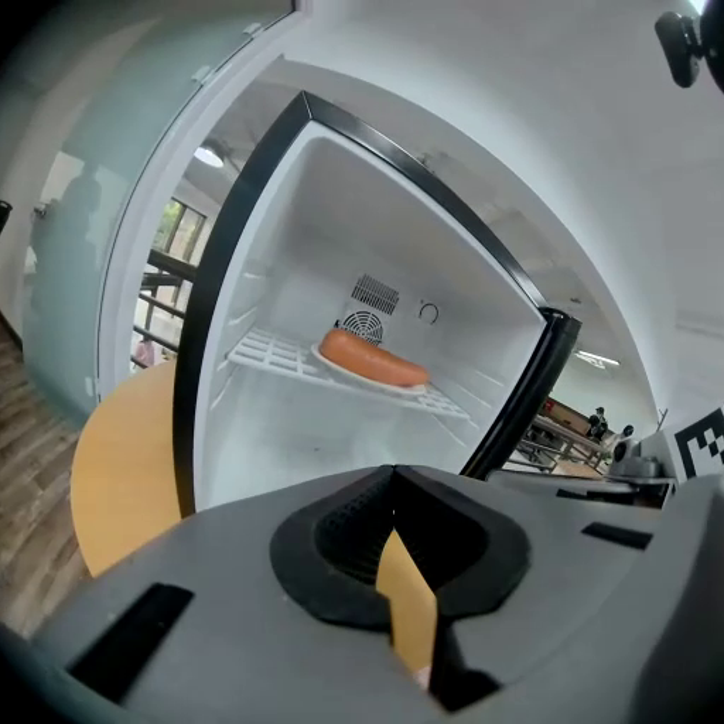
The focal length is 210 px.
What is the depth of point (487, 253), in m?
0.188
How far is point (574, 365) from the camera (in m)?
4.301
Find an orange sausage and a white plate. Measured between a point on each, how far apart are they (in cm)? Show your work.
Orange sausage: at (348, 351), depth ≈ 23.1 cm
White plate: at (385, 388), depth ≈ 24.8 cm
Offset across the image ≈ 5.8 cm
Depth offset = 24.8 - 23.1 = 1.7 cm
Distance = √(offset across the image² + depth offset²) = √(5.8² + 1.7²) = 6.0 cm
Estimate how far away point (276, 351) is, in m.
0.223
